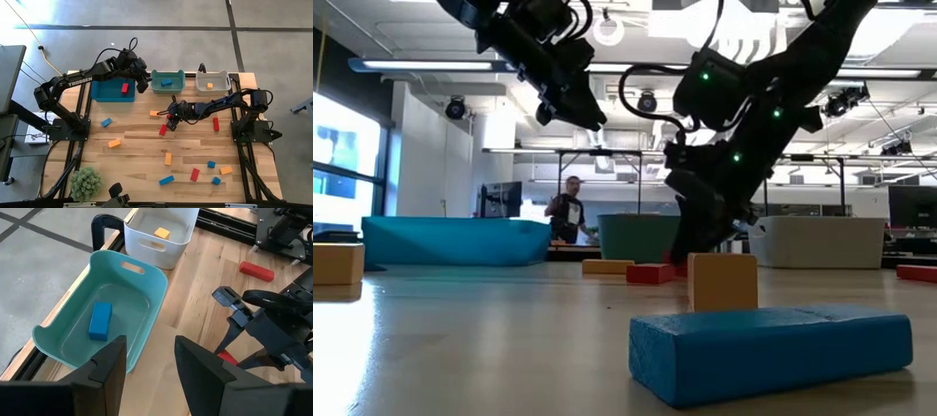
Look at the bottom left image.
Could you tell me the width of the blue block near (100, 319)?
3.1 cm
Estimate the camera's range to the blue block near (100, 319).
31.5 cm
